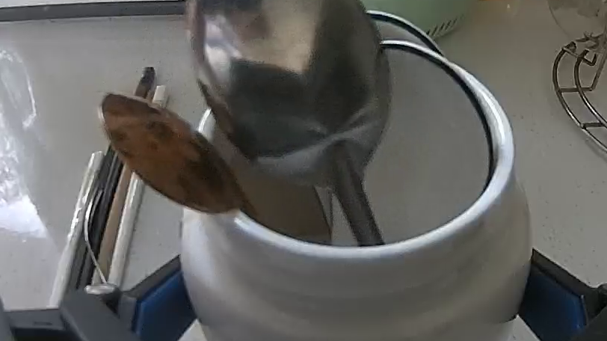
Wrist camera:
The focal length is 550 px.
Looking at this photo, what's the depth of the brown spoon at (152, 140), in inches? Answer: Looks like 3 in.
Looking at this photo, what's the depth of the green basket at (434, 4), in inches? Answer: Looks like 12 in.
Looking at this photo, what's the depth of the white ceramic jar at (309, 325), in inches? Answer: Looks like 3 in.
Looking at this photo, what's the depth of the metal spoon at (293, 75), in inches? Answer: Looks like 3 in.
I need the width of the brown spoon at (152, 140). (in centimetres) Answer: 1 cm wide.
